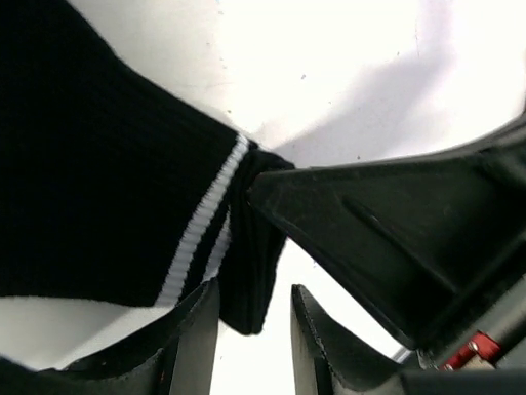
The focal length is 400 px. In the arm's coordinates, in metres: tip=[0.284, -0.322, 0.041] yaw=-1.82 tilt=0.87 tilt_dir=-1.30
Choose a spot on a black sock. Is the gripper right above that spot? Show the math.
Black sock: pixel (92, 187)
Going straight down, the gripper lands at: (249, 288)
Offset right in the image ≈ -0.041 m
Offset up in the image ≈ 0.045 m
Image right, in the arm's axes = (cos(yaw), sin(yaw)) = (cos(-1.82), sin(-1.82)) = (-0.247, -0.969)
Image up, in the arm's axes = (-sin(yaw), cos(yaw)) = (0.969, -0.247)
Move = offset right × image right + offset up × image up = -0.041 × (-0.247, -0.969) + 0.045 × (0.969, -0.247) = (0.054, 0.029) m
New position = tip + move = (0.284, -0.322) + (0.054, 0.029) = (0.338, -0.293) m
Length of the move = √(0.054² + 0.029²) = 0.061 m
Lined up (within 0.02 m)? 0.061 ≥ 0.02, so no
